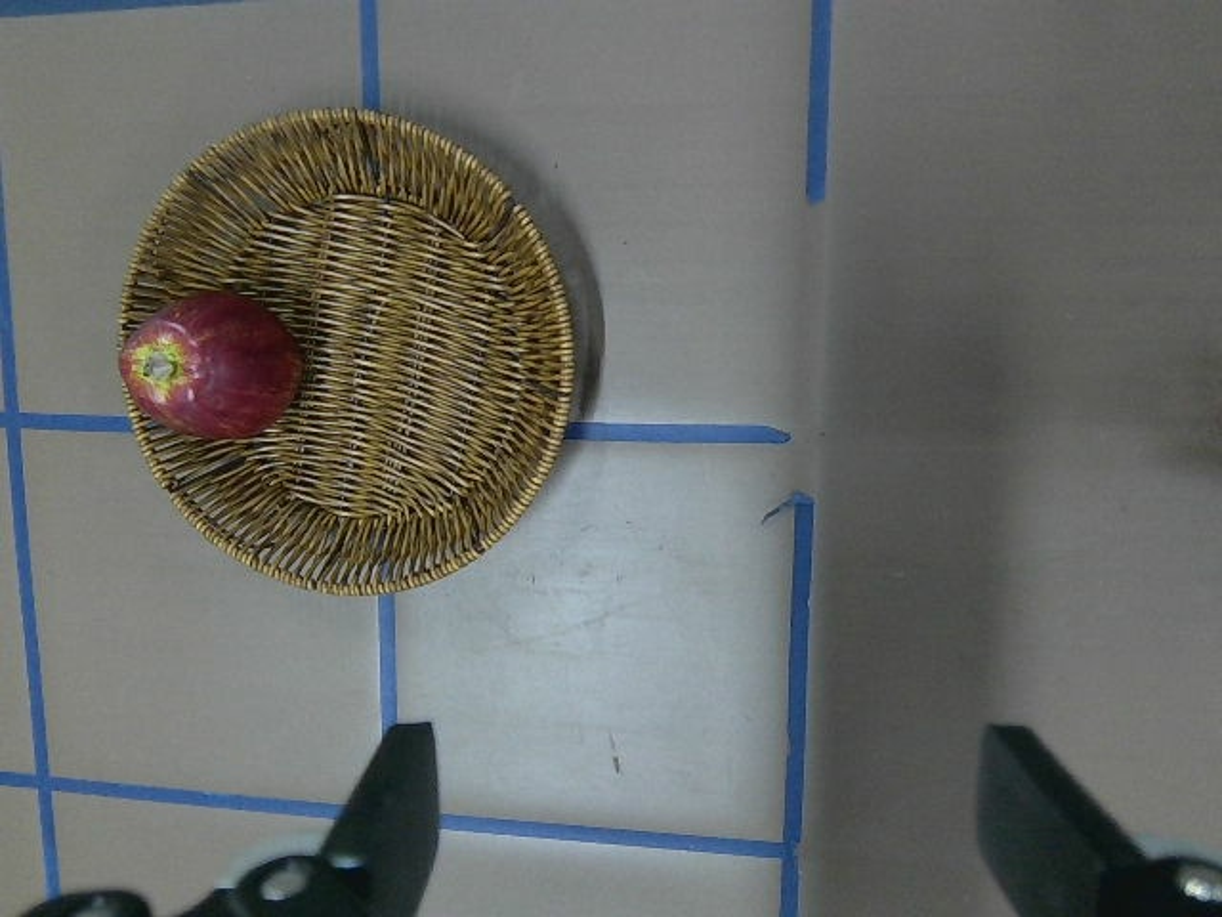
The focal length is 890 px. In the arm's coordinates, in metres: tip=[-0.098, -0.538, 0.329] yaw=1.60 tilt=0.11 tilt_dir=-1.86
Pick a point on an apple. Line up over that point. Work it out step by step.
Apple: at (210, 367)
Where the gripper would land: (726, 425)
Error right in the picture ≈ -0.247 m
Error up in the picture ≈ 0.038 m
Picture right, in the arm's axes = (cos(yaw), sin(yaw)) = (cos(1.60), sin(1.60)) = (-0.029, 1.000)
Picture up, in the arm's axes = (-sin(yaw), cos(yaw)) = (-1.000, -0.029)
Move = error right × picture right + error up × picture up = -0.247 × (-0.029, 1.000) + 0.038 × (-1.000, -0.029) = (-0.031, -0.248) m
Goal = tip + move = (-0.098, -0.538) + (-0.031, -0.248) = (-0.129, -0.786) m
Length of the move = √((-0.031)² + (-0.248)²) = 0.250 m
Already lined up (within 0.02 m)? 0.250 ≥ 0.02, so no
